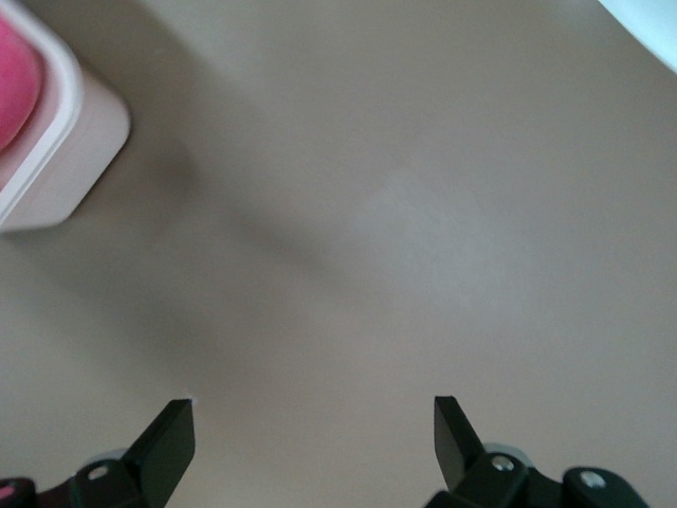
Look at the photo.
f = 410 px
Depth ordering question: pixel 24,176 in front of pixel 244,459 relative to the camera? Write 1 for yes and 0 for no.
1
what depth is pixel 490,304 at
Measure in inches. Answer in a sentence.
By my estimate, pixel 490,304 is 19.7 inches from the camera.
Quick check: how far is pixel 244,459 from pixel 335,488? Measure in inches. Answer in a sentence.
The straight-line distance between pixel 244,459 and pixel 335,488 is 4.9 inches.
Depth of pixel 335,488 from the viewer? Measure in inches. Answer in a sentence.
From where the picture was taken, pixel 335,488 is about 21.0 inches away.
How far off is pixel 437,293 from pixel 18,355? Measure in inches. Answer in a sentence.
A straight line from pixel 18,355 to pixel 437,293 would be 22.2 inches long.
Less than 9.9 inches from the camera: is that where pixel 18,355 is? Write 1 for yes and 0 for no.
0
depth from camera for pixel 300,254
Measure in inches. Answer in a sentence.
The depth at pixel 300,254 is 20.2 inches.
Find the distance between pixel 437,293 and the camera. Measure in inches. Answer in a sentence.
Measured from the camera, pixel 437,293 is 19.9 inches away.
